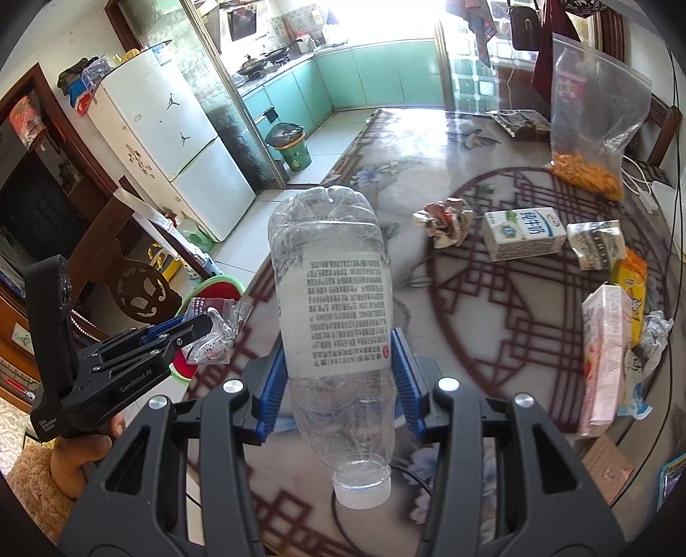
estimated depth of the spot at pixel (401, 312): 30 cm
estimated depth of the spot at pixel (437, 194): 39 cm
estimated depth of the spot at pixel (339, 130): 227 cm
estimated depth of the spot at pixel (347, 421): 10 cm
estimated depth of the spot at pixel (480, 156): 42 cm
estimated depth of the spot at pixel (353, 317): 11 cm
